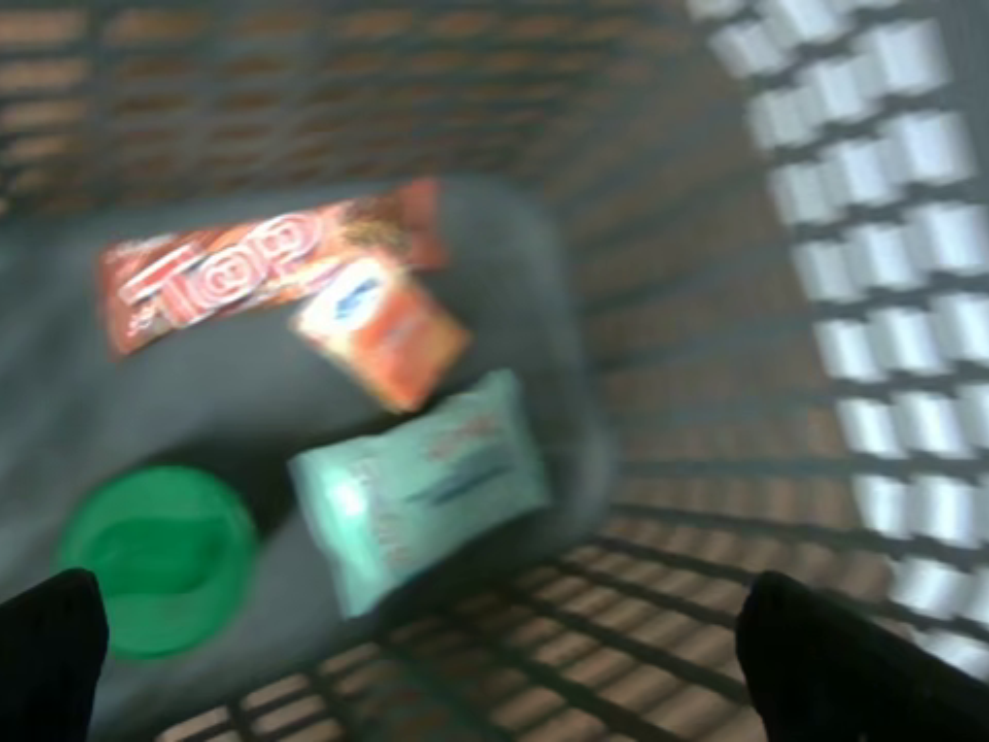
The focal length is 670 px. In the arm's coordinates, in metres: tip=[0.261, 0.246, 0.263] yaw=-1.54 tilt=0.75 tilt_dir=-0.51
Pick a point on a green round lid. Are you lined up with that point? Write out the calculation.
Green round lid: at (155, 557)
Going straight down, the gripper lands at: (211, 527)
Gap right in the image ≈ -0.019 m
Gap up in the image ≈ -0.010 m
Image right, in the arm's axes = (cos(yaw), sin(yaw)) = (cos(-1.54), sin(-1.54)) = (0.031, -1.000)
Image up, in the arm's axes = (-sin(yaw), cos(yaw)) = (1.000, 0.031)
Move = gap right · image right + gap up · image up = -0.019 · (0.031, -1.000) + (-0.010) · (1.000, 0.031) = (-0.011, 0.019) m
Goal = tip + move = (0.261, 0.246) + (-0.011, 0.019) = (0.250, 0.265) m
Length of the move = √((-0.011)² + 0.019²) = 0.022 m
Lined up (within 0.02 m)? 0.022 ≥ 0.02, so no
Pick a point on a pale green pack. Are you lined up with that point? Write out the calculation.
Pale green pack: at (423, 485)
Going straight down, the gripper lands at: (211, 527)
Gap right in the image ≈ 0.108 m
Gap up in the image ≈ 0.016 m
Image right, in the arm's axes = (cos(yaw), sin(yaw)) = (cos(-1.54), sin(-1.54)) = (0.031, -1.000)
Image up, in the arm's axes = (-sin(yaw), cos(yaw)) = (1.000, 0.031)
Move = gap right · image right + gap up · image up = 0.108 · (0.031, -1.000) + 0.016 · (1.000, 0.031) = (0.019, -0.108) m
Goal = tip + move = (0.261, 0.246) + (0.019, -0.108) = (0.280, 0.138) m
Length of the move = √(0.019² + (-0.108)²) = 0.110 m
Lined up (within 0.02 m)? 0.110 ≥ 0.02, so no
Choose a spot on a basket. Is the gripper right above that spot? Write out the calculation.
Basket: at (907, 268)
Going straight down, the gripper lands at: (211, 527)
Gap right in the image ≈ 0.236 m
Gap up in the image ≈ 0.100 m
Image right, in the arm's axes = (cos(yaw), sin(yaw)) = (cos(-1.54), sin(-1.54)) = (0.031, -1.000)
Image up, in the arm's axes = (-sin(yaw), cos(yaw)) = (1.000, 0.031)
Move = gap right · image right + gap up · image up = 0.236 · (0.031, -1.000) + 0.100 · (1.000, 0.031) = (0.107, -0.233) m
Goal = tip + move = (0.261, 0.246) + (0.107, -0.233) = (0.368, 0.013) m
Length of the move = √(0.107² + (-0.233)²) = 0.256 m
Lined up (within 0.02 m)? 0.256 ≥ 0.02, so no
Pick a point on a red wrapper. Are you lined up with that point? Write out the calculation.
Red wrapper: at (258, 268)
Going straight down, the gripper lands at: (211, 527)
Gap right in the image ≈ 0.023 m
Gap up in the image ≈ 0.118 m
Image right, in the arm's axes = (cos(yaw), sin(yaw)) = (cos(-1.54), sin(-1.54)) = (0.031, -1.000)
Image up, in the arm's axes = (-sin(yaw), cos(yaw)) = (1.000, 0.031)
Move = gap right · image right + gap up · image up = 0.023 · (0.031, -1.000) + 0.118 · (1.000, 0.031) = (0.119, -0.019) m
Goal = tip + move = (0.261, 0.246) + (0.119, -0.019) = (0.380, 0.227) m
Length of the move = √(0.119² + (-0.019)²) = 0.121 m
Lined up (within 0.02 m)? 0.121 ≥ 0.02, so no
